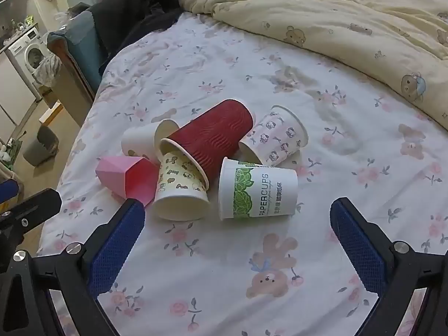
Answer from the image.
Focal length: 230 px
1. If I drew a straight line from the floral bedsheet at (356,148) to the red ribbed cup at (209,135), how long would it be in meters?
0.208 m
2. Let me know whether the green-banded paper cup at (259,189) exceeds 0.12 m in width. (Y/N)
N
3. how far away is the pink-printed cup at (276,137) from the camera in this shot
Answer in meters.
0.274 m
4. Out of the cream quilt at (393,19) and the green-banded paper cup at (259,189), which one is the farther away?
the cream quilt
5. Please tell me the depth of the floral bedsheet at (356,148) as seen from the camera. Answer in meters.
0.293 m
